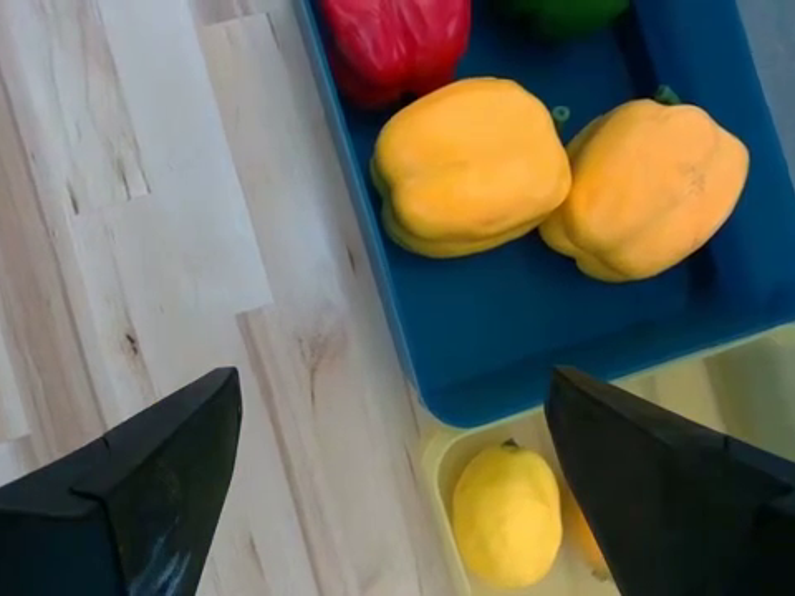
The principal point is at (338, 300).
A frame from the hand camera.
Quick one: the lemon relative to the gripper fingertips, in centimetres, axes x right, y down, z forward? [5.9, 7.6, 12.7]
What would the coordinates of the red pepper be in the camera's reference frame (x right, y down, z forward), in centimetres? [1.9, -11.0, 22.4]
